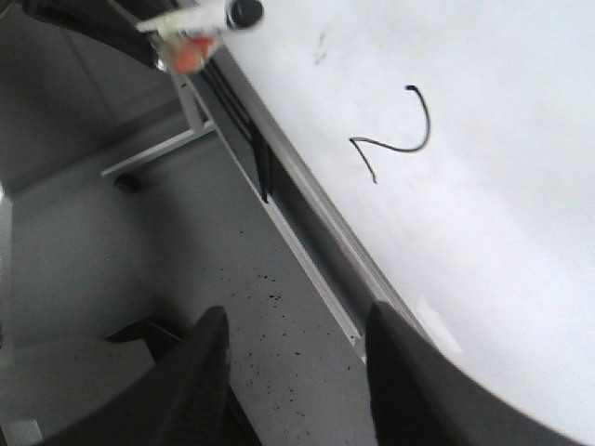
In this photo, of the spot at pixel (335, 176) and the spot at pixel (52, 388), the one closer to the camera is the spot at pixel (335, 176).
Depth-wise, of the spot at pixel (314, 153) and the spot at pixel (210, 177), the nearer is the spot at pixel (314, 153).
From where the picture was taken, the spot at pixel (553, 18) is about 23 centimetres away.
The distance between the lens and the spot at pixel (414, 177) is 31 centimetres.
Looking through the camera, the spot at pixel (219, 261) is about 120 centimetres away.
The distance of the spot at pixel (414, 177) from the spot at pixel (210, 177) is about 104 centimetres.
